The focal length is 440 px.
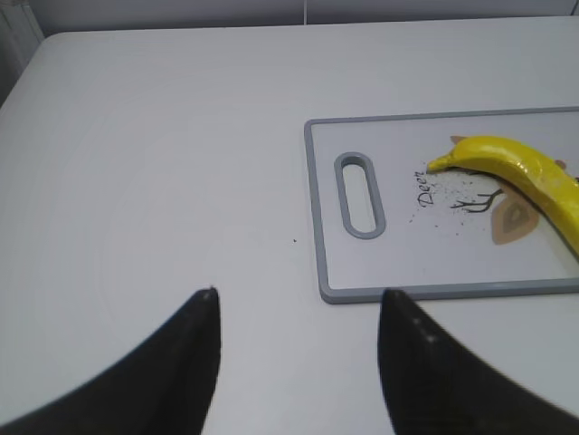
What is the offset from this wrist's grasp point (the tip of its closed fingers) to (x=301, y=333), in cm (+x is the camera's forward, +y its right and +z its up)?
(23.8, 0.6, -7.1)

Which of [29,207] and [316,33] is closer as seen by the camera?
[29,207]

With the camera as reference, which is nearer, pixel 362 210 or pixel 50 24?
pixel 362 210

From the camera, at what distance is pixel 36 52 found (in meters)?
0.65

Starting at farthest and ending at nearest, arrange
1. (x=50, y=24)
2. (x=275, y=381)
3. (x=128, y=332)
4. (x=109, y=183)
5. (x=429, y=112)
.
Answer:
(x=50, y=24) > (x=429, y=112) > (x=109, y=183) > (x=128, y=332) > (x=275, y=381)

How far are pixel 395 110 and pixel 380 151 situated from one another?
79 mm

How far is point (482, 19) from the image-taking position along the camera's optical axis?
65.5 centimetres

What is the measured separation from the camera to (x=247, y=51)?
62.8 cm

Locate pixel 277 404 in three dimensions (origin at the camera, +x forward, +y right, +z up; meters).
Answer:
(0.324, -0.010, -0.145)

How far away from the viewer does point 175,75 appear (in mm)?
597

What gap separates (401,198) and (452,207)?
0.05 meters

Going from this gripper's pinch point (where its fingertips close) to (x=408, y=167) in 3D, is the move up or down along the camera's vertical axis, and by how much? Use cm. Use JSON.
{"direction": "up", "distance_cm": 7.1}

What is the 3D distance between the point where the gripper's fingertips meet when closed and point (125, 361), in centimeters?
5.0

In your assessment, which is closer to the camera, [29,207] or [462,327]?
[462,327]

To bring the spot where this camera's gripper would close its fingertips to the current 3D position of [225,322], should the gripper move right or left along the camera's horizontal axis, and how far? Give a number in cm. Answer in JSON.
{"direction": "left", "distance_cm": 5.7}

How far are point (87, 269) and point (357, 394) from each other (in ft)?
0.85

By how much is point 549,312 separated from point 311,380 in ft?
0.66

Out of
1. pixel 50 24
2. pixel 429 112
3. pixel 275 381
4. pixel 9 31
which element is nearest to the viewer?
pixel 275 381

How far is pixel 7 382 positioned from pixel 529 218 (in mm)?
460

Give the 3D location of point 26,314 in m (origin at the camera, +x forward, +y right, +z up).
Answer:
(0.379, -0.224, -0.092)

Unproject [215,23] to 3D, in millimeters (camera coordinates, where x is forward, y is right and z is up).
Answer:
(698, -119, 283)

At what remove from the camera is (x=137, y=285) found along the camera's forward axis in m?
0.39

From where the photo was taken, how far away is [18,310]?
1.249 feet

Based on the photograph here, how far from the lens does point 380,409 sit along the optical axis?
0.32m

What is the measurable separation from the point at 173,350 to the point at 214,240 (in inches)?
13.31

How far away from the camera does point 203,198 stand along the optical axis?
45.5 cm

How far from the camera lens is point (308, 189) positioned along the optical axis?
45.6 cm
